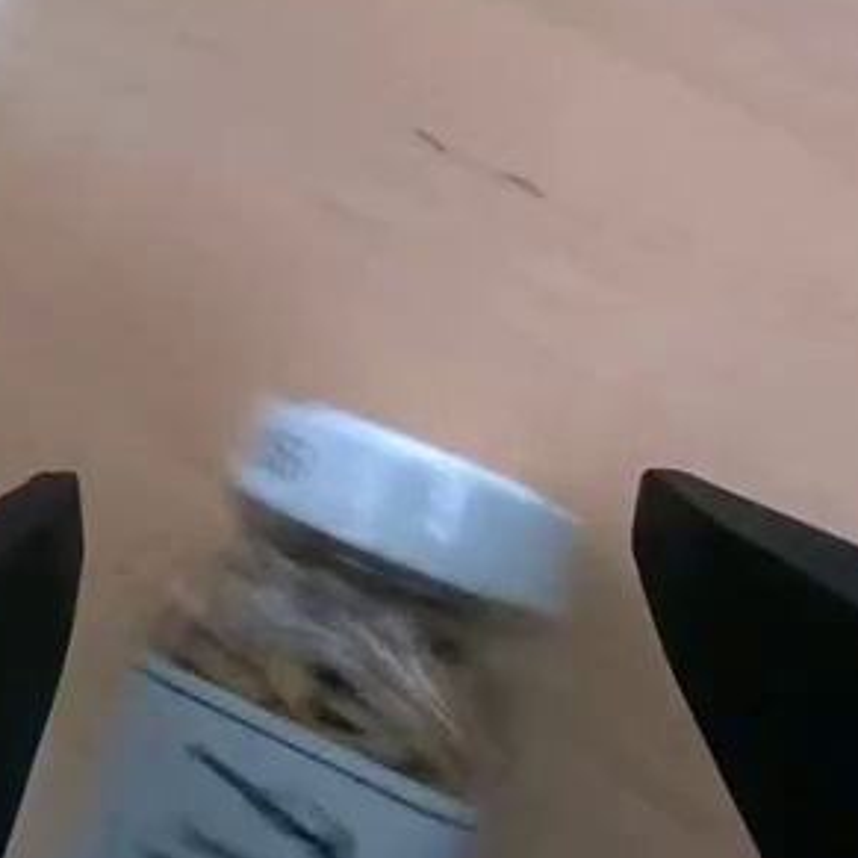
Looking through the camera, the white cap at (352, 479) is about 11 cm away.
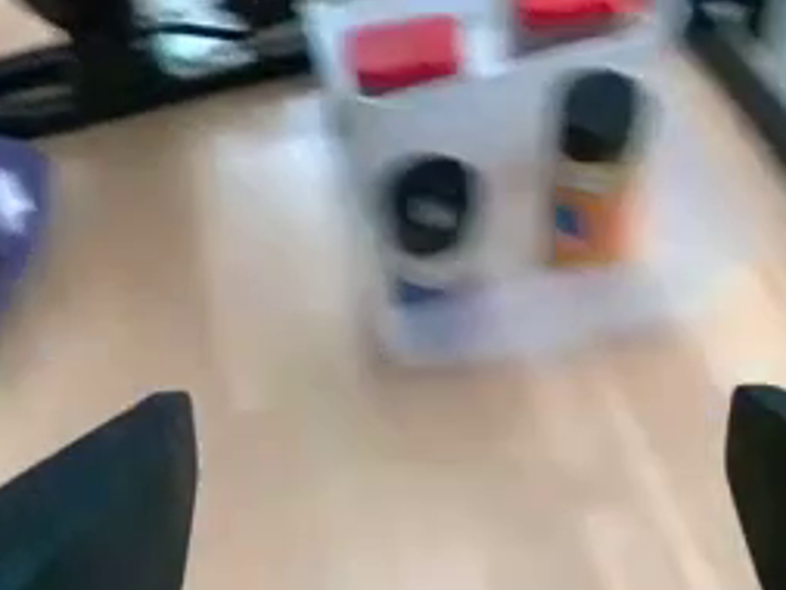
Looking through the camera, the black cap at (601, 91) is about 49 cm away.
